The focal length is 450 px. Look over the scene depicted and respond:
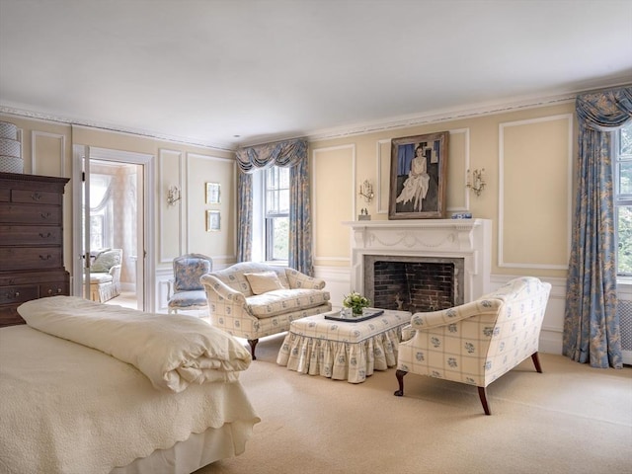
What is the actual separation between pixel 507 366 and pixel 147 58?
3963mm

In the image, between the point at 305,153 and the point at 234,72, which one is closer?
the point at 234,72

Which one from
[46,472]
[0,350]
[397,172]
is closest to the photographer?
[46,472]

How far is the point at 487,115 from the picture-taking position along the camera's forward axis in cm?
537

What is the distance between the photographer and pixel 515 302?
3438mm

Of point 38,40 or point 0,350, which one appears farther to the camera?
point 38,40

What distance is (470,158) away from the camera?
5.49 meters

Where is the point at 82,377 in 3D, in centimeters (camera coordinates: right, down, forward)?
(-103, 62, 201)

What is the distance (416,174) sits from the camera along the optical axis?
583 centimetres

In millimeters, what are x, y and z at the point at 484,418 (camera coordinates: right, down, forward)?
(1212, 1305, 3270)

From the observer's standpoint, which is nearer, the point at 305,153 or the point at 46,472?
the point at 46,472

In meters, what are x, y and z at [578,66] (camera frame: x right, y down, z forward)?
(2.42, -1.57, 4.19)

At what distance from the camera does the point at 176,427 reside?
85.9 inches

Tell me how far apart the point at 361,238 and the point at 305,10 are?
11.3ft

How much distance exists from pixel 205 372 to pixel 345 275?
4310 millimetres

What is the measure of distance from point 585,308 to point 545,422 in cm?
186

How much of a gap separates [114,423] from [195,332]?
556 mm

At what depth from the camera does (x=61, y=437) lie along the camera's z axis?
5.79 ft

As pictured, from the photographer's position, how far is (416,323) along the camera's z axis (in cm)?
352

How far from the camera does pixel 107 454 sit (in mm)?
1891

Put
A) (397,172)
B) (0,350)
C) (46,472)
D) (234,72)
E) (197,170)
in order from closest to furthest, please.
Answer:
1. (46,472)
2. (0,350)
3. (234,72)
4. (397,172)
5. (197,170)

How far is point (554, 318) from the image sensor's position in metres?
4.95

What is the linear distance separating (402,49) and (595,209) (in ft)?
8.47
